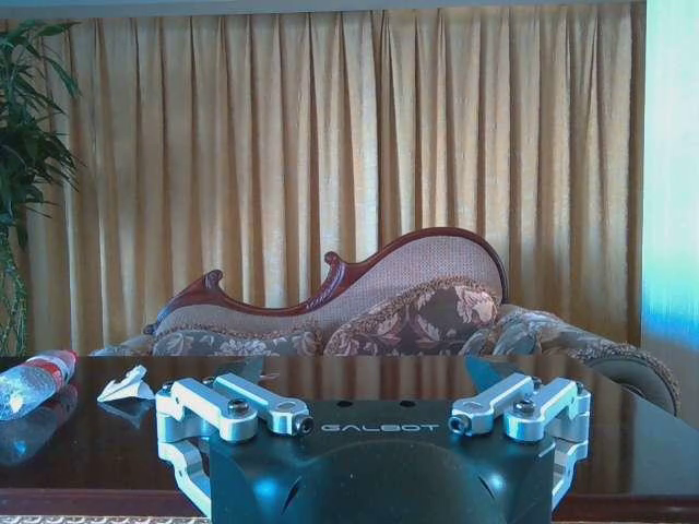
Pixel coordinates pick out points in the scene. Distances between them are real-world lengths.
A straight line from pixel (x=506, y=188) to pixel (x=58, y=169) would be 2.4 metres long.
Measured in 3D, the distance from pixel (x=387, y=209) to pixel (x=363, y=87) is 0.7 metres.
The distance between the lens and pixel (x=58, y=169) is 2.2 metres.
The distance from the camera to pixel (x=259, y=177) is 2.5 metres.
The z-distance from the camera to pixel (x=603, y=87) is 2.5 metres.
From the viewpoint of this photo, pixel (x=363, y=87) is 2.5 metres away.
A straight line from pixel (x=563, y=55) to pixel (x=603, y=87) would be 0.3 metres long.
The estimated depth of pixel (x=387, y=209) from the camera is 2.5 metres.
